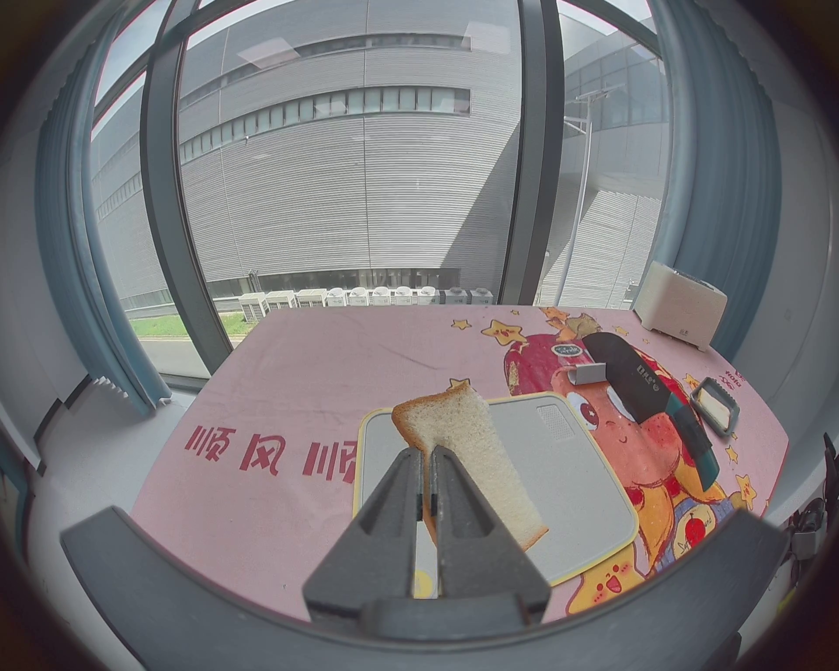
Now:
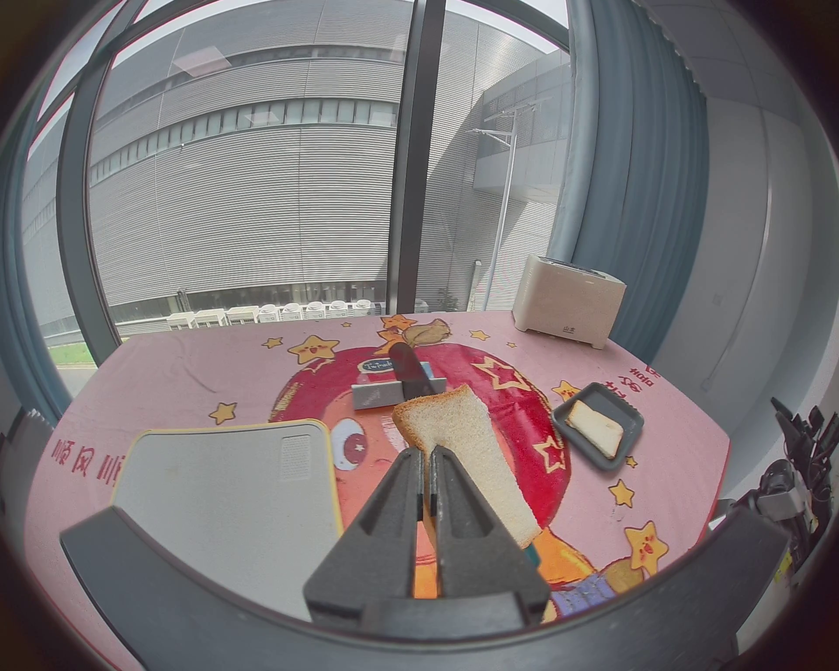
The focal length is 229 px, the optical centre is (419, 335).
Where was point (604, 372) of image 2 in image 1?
[709, 371]
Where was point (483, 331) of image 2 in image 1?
[622, 327]
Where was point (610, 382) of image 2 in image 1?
[715, 379]
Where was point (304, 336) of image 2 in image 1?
[486, 320]
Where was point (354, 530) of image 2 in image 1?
on the gripper
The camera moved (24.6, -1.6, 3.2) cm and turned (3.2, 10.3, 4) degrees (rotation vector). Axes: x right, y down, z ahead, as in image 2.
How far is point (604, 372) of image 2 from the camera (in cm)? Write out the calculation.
Same point in image 1: (709, 371)
Lens distortion: too large to triangulate
Estimated depth: about 37.6 cm
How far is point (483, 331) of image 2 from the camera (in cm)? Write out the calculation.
Same point in image 1: (622, 327)
Lens distortion: too large to triangulate
Estimated depth: about 46.8 cm
